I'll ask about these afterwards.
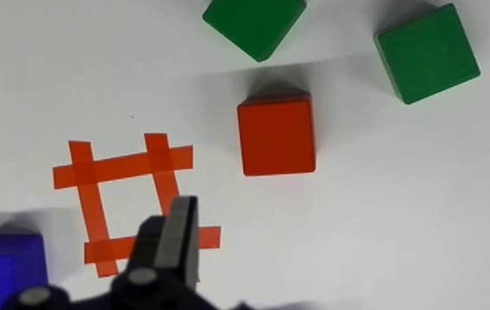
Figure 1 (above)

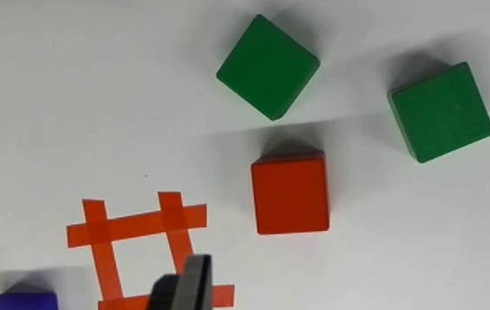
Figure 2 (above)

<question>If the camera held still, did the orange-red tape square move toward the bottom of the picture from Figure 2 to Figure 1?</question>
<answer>no</answer>
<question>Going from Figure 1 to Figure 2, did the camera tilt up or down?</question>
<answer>up</answer>
